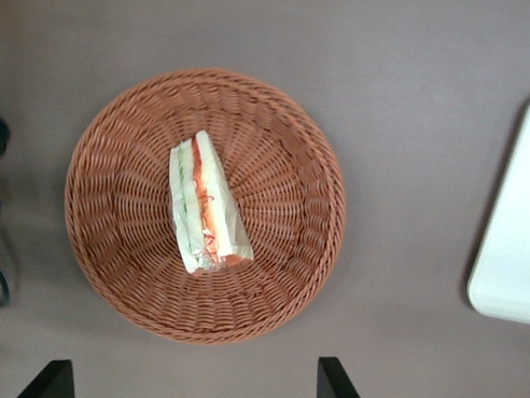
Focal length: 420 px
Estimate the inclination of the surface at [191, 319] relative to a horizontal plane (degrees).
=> 56 deg
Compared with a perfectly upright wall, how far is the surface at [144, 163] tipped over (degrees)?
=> 85 deg
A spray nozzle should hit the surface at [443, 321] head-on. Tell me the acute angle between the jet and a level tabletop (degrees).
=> 90 deg
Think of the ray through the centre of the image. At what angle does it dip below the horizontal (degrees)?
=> 79 deg
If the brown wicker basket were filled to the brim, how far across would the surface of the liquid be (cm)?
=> 27.3 centimetres
